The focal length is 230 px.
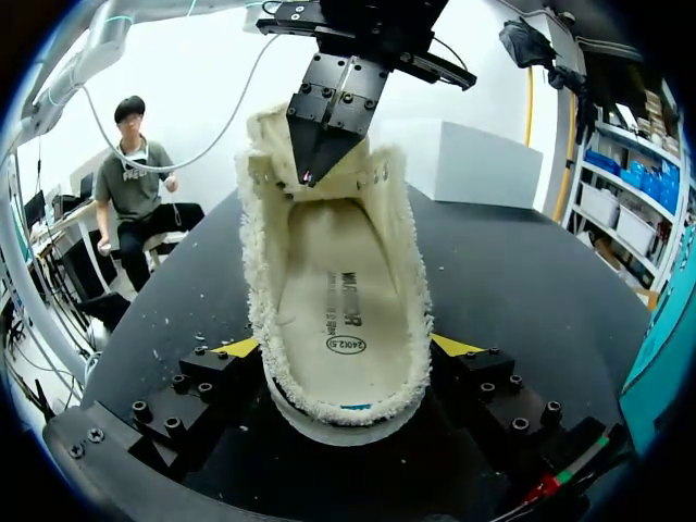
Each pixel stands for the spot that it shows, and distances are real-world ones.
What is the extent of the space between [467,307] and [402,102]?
160.0 cm

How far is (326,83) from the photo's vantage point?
0.320 feet

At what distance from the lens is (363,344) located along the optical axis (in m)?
0.098

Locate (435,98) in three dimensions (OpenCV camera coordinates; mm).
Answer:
(601, -1132, 1254)

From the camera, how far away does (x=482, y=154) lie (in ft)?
1.102

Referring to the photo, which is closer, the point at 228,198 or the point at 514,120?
the point at 228,198

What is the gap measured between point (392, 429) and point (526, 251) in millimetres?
281

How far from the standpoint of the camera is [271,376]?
0.233ft

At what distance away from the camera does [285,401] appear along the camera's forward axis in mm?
66

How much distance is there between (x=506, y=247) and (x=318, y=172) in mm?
249

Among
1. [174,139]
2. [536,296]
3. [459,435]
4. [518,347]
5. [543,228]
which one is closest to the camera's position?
[459,435]

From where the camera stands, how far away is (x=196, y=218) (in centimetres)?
111.7

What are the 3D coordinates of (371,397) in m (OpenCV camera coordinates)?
(0.008, 0.051, 0.073)

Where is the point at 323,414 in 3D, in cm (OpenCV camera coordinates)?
(-0.9, 5.0, 6.0)

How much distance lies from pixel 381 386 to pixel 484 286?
14.8 centimetres

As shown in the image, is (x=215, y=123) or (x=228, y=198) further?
(x=215, y=123)

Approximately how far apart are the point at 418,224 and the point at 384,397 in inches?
9.62

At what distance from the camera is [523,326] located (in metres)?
0.133

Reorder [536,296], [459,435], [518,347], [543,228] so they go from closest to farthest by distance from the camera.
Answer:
[459,435] < [518,347] < [536,296] < [543,228]

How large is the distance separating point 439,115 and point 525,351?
5.607 ft

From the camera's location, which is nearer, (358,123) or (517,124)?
(358,123)

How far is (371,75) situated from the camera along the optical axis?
0.097 metres

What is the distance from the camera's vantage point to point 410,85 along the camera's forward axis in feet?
3.974
